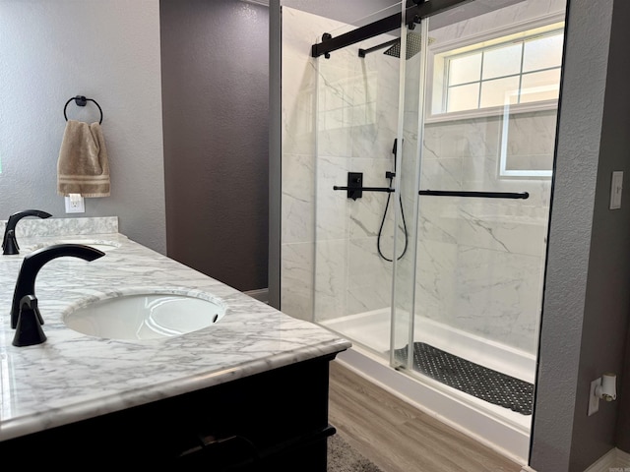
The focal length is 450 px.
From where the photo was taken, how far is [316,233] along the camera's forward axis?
305 centimetres

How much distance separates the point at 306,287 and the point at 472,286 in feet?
3.60

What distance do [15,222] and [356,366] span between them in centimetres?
184

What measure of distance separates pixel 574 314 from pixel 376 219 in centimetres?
178

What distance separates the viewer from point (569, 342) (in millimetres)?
1452

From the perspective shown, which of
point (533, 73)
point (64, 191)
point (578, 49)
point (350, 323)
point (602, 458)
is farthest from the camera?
point (350, 323)

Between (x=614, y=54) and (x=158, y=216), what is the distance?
1982mm

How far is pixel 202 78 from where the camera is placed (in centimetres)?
334

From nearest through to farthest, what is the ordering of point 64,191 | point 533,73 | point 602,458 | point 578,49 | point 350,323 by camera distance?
point 578,49
point 602,458
point 64,191
point 533,73
point 350,323

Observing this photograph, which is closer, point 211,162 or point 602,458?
point 602,458

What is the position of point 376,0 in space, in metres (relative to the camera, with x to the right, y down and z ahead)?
(0.47, -1.81, 3.42)

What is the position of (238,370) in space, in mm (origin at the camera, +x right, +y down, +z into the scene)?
(-115, 202, 669)

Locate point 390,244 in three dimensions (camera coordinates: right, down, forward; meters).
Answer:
(0.51, 0.06, 3.04)

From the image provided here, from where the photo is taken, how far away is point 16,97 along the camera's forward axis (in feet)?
6.10

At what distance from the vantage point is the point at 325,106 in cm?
297

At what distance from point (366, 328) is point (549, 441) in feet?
5.08

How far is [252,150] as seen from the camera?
3.65 m

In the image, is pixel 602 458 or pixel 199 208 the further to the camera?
pixel 199 208

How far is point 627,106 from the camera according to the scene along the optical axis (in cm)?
142

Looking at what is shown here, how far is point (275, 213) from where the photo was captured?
293 centimetres

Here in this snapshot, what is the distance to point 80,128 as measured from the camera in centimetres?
195

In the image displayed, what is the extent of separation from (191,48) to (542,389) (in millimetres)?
3077
